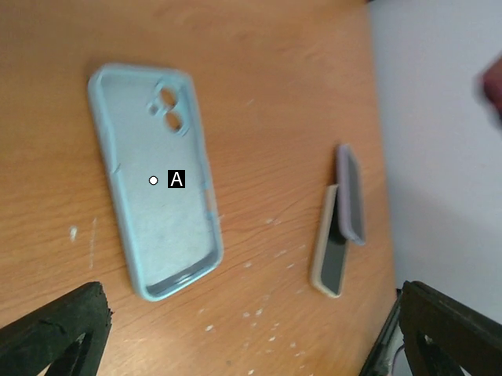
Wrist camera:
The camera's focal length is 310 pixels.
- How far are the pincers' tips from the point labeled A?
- 14.1 cm.
